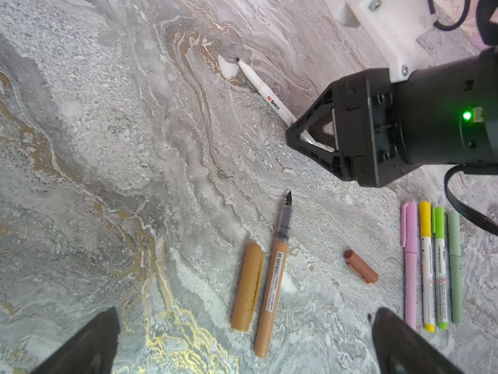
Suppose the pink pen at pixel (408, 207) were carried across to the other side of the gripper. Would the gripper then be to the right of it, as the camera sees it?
yes
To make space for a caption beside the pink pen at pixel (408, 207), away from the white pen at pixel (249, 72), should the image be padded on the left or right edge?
right
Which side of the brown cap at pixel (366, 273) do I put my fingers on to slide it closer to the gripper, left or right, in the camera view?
right
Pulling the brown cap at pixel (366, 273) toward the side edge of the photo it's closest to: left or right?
right
